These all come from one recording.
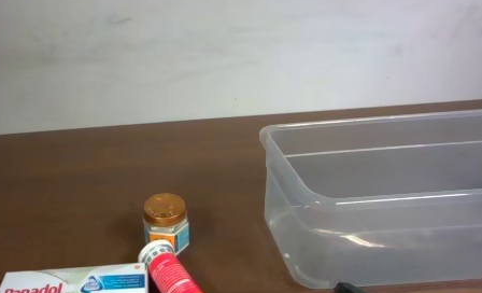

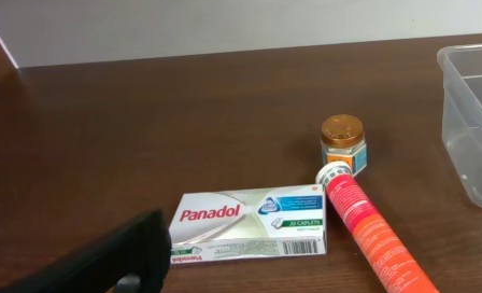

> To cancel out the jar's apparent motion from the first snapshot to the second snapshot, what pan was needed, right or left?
right
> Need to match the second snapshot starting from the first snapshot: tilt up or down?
down
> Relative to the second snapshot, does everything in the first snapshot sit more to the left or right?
left
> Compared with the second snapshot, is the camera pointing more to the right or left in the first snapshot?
right
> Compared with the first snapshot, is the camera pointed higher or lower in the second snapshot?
lower
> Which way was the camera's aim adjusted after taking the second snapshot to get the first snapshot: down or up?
up
